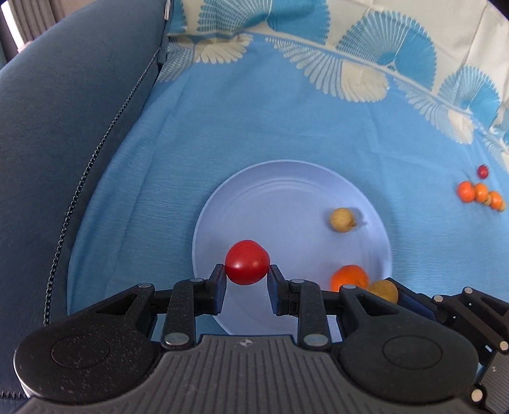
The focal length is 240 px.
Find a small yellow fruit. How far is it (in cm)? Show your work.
Pixel: (342, 219)
Edges: (336, 208), (348, 231)
Apparent size = √((348 - 336)² + (231 - 208)²) = 26 px
Actual size ≈ 2.6 cm
Depth = focal length · actual size / apparent size = 240 · 2.6 / 26 = 24.0 cm
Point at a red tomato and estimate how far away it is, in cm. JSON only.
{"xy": [247, 262], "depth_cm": 13.7}
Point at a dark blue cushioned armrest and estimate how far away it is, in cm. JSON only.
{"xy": [64, 127], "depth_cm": 16.2}
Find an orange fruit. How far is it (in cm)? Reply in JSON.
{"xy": [349, 278], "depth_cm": 19.0}
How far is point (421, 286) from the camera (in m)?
0.22
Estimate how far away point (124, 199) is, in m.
0.23
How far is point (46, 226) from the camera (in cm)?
15.2
